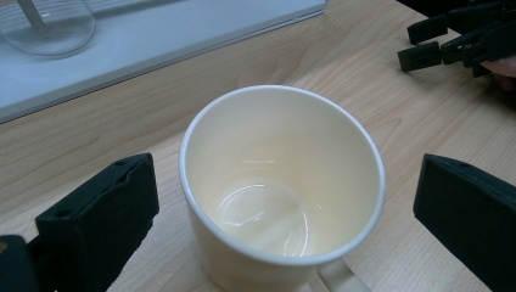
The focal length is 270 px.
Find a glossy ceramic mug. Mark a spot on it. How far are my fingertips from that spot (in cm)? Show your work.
Where the fingertips would meet: pixel (280, 163), depth ≈ 11.4 cm
Glossy ceramic mug: pixel (281, 172), depth ≈ 18.0 cm
Forward = object depth − fingertip depth = 18.0 − 11.4 = 6.6 cm
Right of the fingertips ≈ 0.6 cm
Down from the fingertips ≈ 1.0 cm
Straight-line distance = √(forward² + right² + down²) = √(6.6² + 0.6² + 1.0²) = 6.7 cm
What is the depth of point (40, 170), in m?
0.185
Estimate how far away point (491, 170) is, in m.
0.230
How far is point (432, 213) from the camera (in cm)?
8.1
